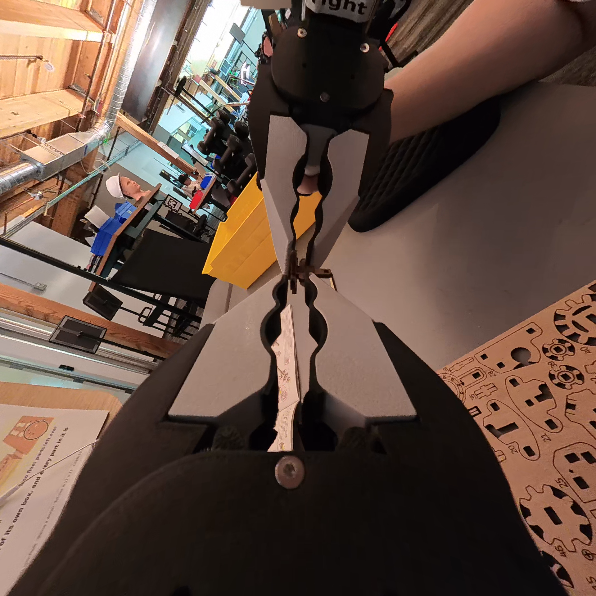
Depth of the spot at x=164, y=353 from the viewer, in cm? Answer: 286 centimeters
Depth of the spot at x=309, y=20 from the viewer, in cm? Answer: 16 centimeters
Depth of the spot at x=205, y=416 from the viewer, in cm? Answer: 6 centimeters
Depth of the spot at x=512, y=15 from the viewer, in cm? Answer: 21 centimeters
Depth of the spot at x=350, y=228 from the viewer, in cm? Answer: 36 centimeters
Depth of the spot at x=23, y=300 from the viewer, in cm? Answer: 226 centimeters
